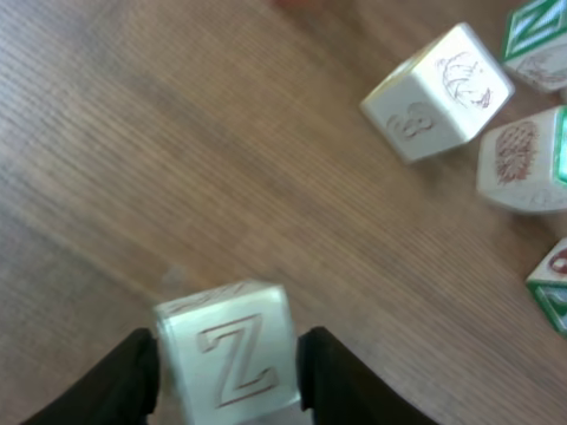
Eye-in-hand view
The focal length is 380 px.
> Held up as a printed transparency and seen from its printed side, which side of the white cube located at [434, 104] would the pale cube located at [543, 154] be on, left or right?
right
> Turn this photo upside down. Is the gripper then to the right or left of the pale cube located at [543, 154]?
right
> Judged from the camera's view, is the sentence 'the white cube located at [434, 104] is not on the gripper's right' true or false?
false
